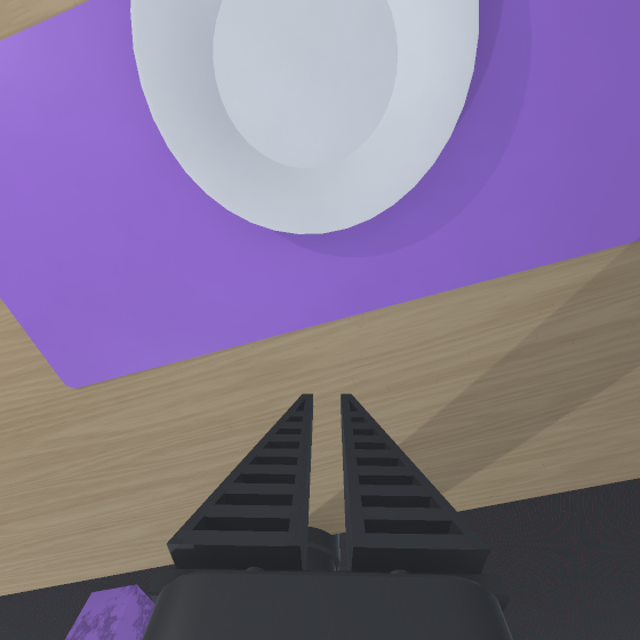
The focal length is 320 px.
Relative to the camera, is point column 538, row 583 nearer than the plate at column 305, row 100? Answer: no
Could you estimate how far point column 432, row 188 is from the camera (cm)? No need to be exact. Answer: 23 centimetres
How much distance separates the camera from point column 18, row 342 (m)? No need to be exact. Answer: 0.30 metres
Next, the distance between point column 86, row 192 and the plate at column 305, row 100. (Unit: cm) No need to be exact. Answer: 18 centimetres
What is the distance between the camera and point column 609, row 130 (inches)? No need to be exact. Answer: 8 inches
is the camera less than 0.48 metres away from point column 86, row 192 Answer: yes
